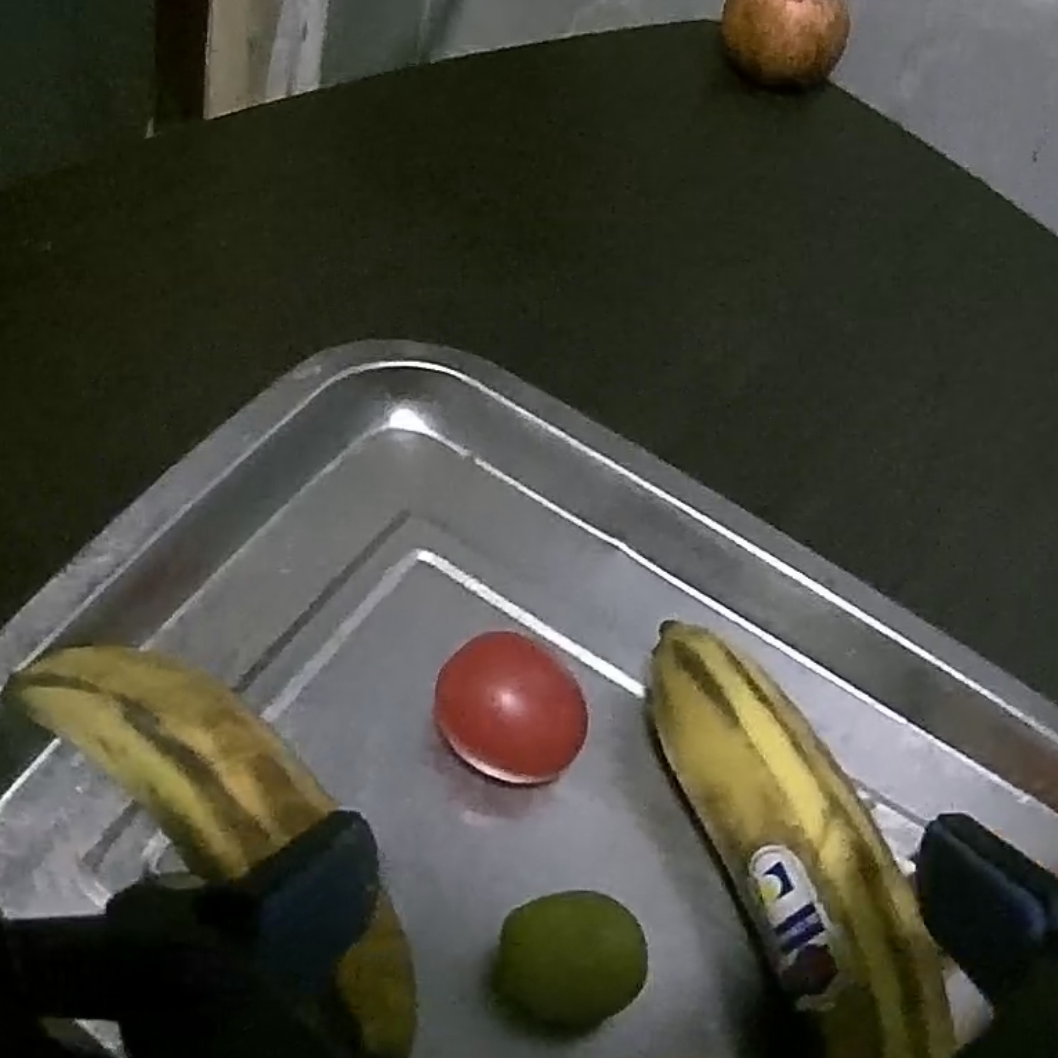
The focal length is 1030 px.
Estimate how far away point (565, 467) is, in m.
0.263
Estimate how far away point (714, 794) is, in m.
0.208
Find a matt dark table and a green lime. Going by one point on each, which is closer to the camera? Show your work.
Matt dark table: pixel (915, 343), depth ≈ 36.9 cm
Green lime: pixel (572, 960), depth ≈ 17.9 cm
Comparison: 17.9 < 36.9
Answer: green lime
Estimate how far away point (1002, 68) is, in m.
0.450
